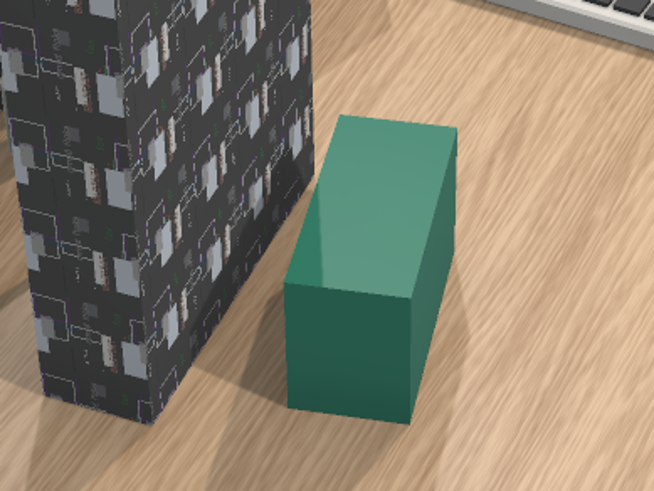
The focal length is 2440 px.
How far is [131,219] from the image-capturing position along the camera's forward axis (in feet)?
3.471

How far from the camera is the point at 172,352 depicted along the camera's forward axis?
114.1 cm

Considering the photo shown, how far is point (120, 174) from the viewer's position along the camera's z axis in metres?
1.043

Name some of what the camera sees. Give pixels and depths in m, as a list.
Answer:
- block [370, 269]: 1.102 m

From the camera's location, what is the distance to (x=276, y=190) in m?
1.228

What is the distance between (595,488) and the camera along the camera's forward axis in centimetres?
110.6

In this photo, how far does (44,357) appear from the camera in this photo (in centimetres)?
113.8

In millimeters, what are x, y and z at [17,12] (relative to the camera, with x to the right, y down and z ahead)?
(-128, -97, 1008)

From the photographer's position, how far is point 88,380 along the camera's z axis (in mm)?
1136

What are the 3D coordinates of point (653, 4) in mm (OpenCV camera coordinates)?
(182, -134, 1366)

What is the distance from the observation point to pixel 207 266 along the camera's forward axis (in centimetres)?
115.9
